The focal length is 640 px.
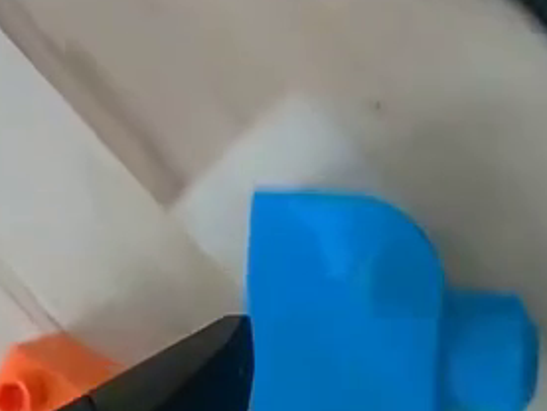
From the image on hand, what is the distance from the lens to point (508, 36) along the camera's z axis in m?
0.143

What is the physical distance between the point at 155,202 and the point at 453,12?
0.084 m

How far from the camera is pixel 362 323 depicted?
4.63 inches

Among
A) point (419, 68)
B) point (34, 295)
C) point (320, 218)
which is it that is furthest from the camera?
point (34, 295)

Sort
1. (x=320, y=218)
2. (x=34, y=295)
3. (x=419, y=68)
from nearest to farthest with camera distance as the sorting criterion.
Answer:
1. (x=320, y=218)
2. (x=419, y=68)
3. (x=34, y=295)

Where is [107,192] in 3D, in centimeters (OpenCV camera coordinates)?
(-3.9, -0.3, 16.5)

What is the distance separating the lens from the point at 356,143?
0.151 metres

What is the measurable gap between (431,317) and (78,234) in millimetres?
93

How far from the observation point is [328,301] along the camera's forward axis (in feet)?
0.393

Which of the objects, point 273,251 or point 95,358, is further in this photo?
point 95,358

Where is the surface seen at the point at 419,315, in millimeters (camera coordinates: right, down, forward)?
(27, 20, 115)

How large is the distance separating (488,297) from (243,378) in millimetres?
59

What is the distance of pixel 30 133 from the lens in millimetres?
170

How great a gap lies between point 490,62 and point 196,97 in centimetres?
7.0

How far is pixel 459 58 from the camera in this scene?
146 mm

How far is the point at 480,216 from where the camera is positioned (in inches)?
5.66

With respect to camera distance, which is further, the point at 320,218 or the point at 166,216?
the point at 166,216

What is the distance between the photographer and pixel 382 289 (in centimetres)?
11.7

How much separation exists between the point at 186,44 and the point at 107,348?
0.076 m

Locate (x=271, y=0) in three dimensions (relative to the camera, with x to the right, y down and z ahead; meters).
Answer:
(0.000, -0.048, 0.157)

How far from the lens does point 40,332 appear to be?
0.552ft

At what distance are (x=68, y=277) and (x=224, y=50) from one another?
6.7 cm

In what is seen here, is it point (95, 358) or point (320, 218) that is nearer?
point (320, 218)
